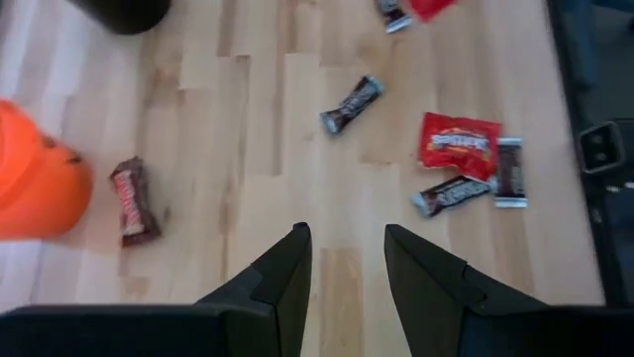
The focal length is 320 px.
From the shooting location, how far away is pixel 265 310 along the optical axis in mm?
55

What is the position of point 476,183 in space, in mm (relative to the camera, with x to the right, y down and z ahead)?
(164, 2, 333)

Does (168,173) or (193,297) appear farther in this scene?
(168,173)

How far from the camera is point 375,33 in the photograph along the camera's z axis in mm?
395

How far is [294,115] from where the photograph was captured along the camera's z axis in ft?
1.229

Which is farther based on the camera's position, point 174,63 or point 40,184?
point 174,63

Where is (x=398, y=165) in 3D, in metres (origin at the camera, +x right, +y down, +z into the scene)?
(0.086, -0.018, 0.352)

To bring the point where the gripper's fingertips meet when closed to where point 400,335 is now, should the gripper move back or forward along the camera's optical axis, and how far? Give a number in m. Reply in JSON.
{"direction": "forward", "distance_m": 0.201}

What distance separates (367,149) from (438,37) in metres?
0.169

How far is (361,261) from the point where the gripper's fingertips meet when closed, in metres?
0.231

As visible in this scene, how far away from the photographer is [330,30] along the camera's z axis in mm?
400

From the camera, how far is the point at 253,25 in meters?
0.409

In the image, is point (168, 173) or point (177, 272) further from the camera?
point (168, 173)

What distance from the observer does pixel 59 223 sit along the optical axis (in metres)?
0.338

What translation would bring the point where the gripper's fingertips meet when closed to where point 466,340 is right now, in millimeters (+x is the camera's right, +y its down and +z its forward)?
(17, 10, -51)

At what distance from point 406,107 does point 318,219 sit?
0.534 feet

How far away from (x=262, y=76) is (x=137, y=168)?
0.177 m

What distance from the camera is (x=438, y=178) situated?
34.5cm

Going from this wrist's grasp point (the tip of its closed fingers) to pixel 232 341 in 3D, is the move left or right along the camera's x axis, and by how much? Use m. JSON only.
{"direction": "left", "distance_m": 0.020}

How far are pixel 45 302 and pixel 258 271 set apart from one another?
40.4cm

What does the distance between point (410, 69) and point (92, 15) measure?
38.6cm

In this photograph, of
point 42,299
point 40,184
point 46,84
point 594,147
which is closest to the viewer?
point 40,184

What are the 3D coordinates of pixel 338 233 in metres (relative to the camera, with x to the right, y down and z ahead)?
(0.019, 0.054, 0.338)

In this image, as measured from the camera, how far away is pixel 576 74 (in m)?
0.362

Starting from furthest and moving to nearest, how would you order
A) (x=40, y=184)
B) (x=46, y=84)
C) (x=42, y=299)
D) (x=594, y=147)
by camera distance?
(x=46, y=84) > (x=42, y=299) > (x=594, y=147) > (x=40, y=184)

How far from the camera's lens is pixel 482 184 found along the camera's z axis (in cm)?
33.2

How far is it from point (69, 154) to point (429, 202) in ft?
1.273
